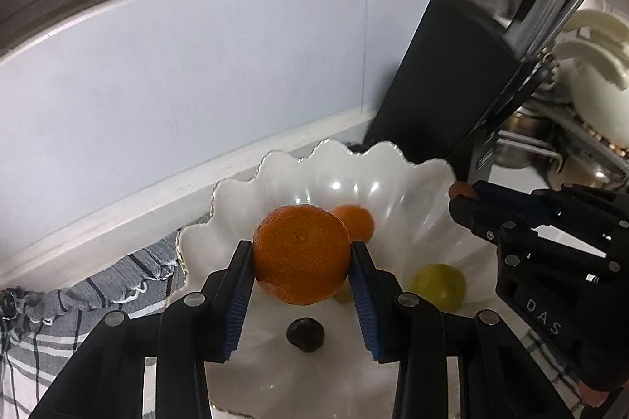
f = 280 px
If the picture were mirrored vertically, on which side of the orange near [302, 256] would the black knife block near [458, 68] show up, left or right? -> right
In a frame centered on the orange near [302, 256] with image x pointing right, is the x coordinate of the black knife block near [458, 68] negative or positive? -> positive
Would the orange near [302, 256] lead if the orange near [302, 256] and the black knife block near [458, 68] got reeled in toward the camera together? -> yes
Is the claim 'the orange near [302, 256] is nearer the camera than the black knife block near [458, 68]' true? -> yes
